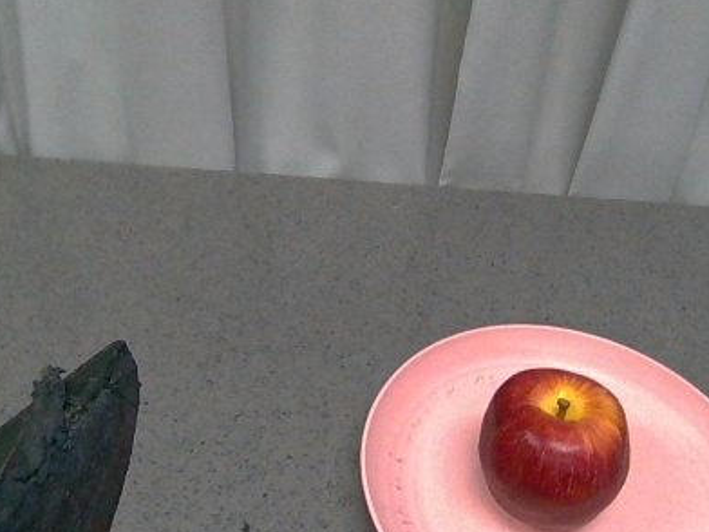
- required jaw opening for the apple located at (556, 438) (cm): 7.4
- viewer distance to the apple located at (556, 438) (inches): 14.0
